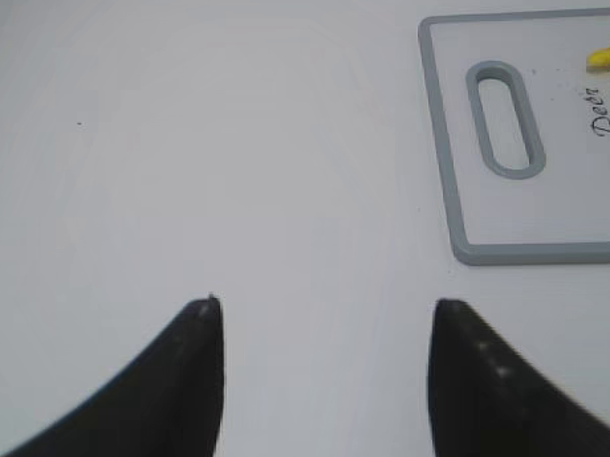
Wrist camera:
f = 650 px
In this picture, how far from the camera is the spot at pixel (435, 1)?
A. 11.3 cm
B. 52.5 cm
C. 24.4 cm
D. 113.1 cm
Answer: B. 52.5 cm
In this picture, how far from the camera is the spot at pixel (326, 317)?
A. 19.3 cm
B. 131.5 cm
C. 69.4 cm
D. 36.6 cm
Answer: D. 36.6 cm
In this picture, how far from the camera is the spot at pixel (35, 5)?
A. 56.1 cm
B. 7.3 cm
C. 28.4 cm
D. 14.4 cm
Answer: A. 56.1 cm
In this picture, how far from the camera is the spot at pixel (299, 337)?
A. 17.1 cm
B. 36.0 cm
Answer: B. 36.0 cm
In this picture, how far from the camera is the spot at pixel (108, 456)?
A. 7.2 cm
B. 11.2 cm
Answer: A. 7.2 cm
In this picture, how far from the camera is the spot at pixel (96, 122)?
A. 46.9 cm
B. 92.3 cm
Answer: A. 46.9 cm
